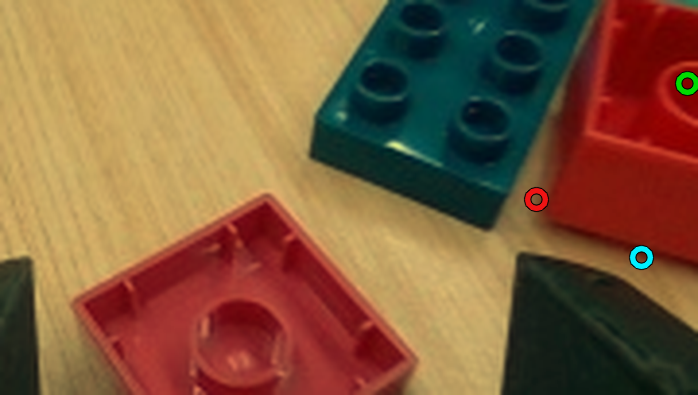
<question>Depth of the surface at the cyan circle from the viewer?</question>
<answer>about 13.7 cm</answer>
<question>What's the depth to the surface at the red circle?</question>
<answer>about 14.2 cm</answer>
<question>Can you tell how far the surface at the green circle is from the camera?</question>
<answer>about 13.1 cm</answer>
